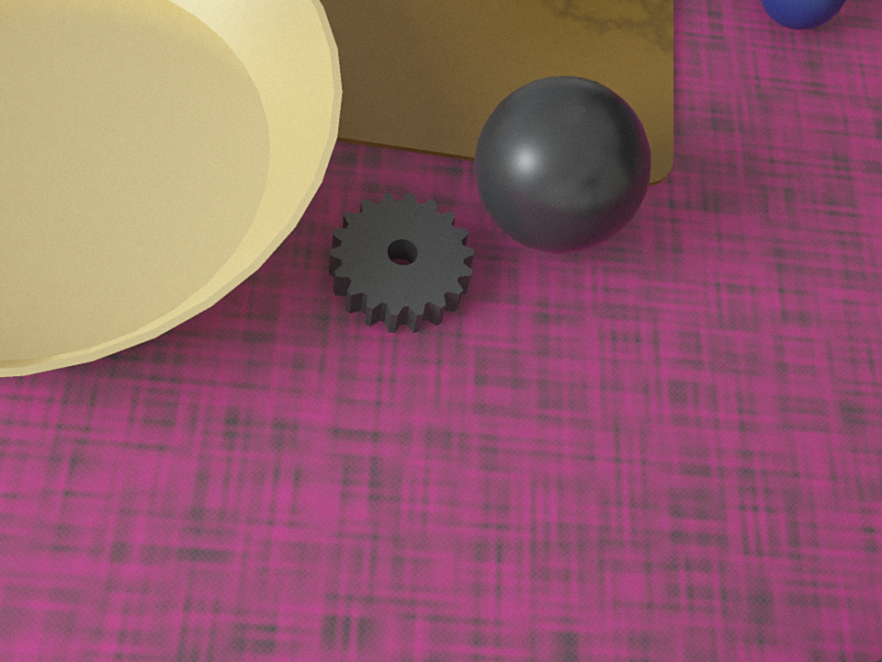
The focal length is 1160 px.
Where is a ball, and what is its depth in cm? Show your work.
Position in the image: (562, 164)
Endpoints: (562, 76), (562, 253)
Apparent size = 253 − 76 = 177 px
Physical size ≈ 6.4 cm
Depth = focal length × physical size / apparent size = 1160 × 6.4 / 177 = 41.9 cm
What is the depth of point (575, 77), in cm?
42.6
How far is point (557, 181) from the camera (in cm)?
40.8
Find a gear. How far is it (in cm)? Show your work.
Position in the image: (391, 281)
Endpoints: (329, 262), (471, 262)
Apparent size = 471 − 329 = 142 px
Physical size ≈ 5.4 cm
Depth = focal length × physical size / apparent size = 1160 × 5.4 / 142 = 44.1 cm
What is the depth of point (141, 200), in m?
0.45
